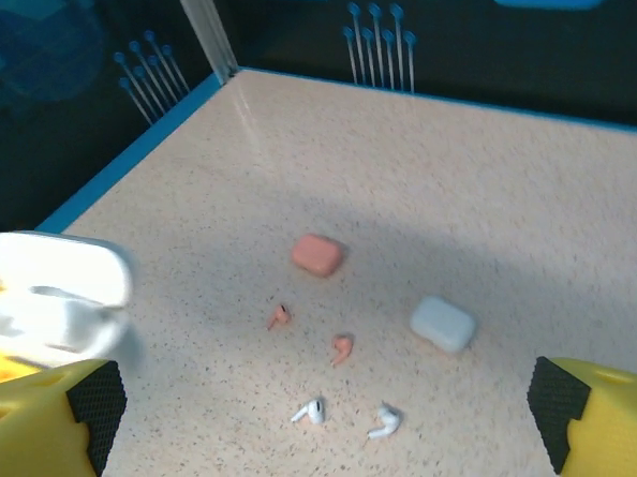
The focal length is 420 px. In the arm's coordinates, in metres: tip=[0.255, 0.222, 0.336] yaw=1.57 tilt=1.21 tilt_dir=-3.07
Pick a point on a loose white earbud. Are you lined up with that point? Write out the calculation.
Loose white earbud: pixel (309, 411)
Where the gripper would land, going straight down: below the image
Error right in the image: about -0.075 m
Error up in the image: about 0.101 m
Image right, in the arm's axes = (cos(yaw), sin(yaw)) = (cos(1.57), sin(1.57)) = (0.001, 1.000)
Image up, in the arm's axes = (-sin(yaw), cos(yaw)) = (-1.000, 0.001)
Move = error right * image right + error up * image up = -0.075 * (0.001, 1.000) + 0.101 * (-1.000, 0.001) = (-0.101, -0.075) m
Goal = tip + move = (0.255, 0.222) + (-0.101, -0.075) = (0.154, 0.147) m
Length of the move = sqrt((-0.101)^2 + (-0.075)^2) = 0.126 m
Lined up (within 0.02 m)? 0.126 >= 0.02, so no
